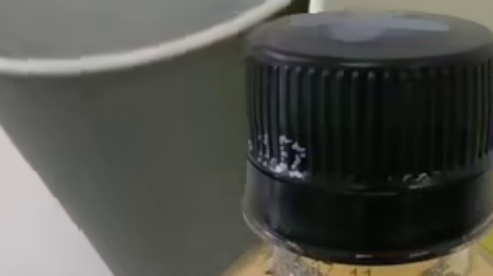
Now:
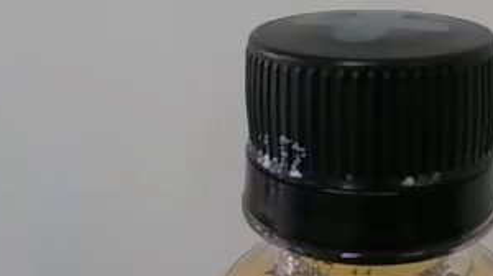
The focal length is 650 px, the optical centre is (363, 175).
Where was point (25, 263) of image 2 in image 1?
out of view
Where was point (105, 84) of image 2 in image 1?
out of view
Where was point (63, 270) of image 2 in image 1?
out of view
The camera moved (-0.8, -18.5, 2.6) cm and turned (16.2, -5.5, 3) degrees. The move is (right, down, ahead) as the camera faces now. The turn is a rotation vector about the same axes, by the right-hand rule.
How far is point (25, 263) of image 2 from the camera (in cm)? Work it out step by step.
In image 1: out of view, so can't triangulate
Estimated depth ~ 45.8 cm
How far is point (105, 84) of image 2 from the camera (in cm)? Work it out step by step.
In image 1: out of view, so can't triangulate
Estimated depth ~ 36.4 cm
